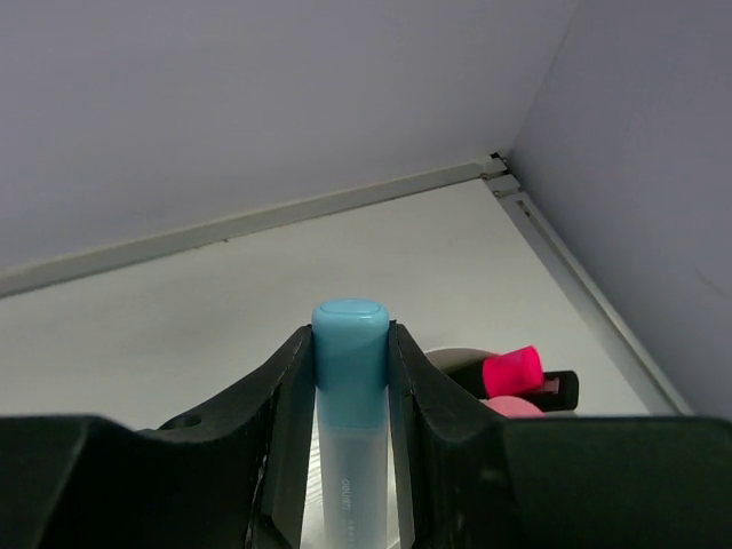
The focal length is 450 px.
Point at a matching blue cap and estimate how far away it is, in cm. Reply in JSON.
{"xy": [349, 326], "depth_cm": 13.1}
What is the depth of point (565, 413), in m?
0.264
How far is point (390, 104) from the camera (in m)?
0.430
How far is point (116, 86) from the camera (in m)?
0.315
